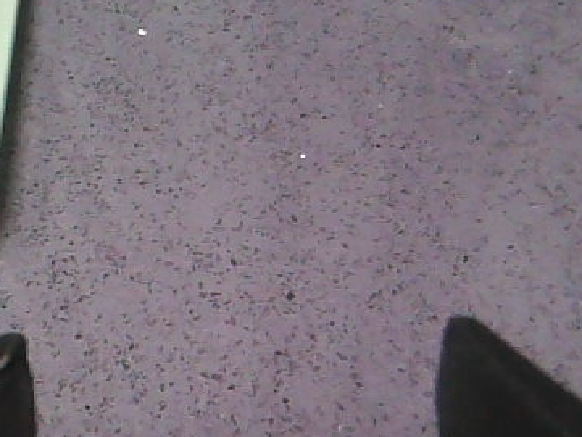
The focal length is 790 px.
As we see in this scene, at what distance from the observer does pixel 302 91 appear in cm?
37.6

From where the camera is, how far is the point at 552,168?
0.357m

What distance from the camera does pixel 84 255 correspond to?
0.319 m

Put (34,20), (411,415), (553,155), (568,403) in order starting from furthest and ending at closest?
1. (34,20)
2. (553,155)
3. (411,415)
4. (568,403)

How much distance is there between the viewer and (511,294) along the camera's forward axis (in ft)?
1.052

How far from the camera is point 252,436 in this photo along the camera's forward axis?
0.284 meters

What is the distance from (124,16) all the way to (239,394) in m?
0.210

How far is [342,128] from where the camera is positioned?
36.4 centimetres

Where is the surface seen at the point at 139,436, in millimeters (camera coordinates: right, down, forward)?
(-53, 76, 281)

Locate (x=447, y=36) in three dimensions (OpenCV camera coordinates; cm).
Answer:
(7.8, -9.2, 40.2)

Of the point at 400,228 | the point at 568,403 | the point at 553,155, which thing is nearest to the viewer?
the point at 568,403

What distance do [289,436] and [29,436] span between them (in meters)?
0.186

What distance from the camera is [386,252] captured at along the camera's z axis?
328mm

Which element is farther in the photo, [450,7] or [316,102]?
[450,7]

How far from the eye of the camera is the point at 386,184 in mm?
348

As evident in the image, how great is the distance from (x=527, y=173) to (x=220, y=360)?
0.159m

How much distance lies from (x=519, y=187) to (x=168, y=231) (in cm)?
15.2

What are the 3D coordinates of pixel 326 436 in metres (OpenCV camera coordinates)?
(0.012, 0.076, 0.285)

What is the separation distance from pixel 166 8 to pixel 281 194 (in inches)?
5.18

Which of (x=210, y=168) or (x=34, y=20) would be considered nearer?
(x=210, y=168)

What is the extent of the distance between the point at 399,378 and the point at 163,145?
143 mm

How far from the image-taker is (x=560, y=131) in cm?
36.9

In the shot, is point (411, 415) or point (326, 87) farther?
point (326, 87)
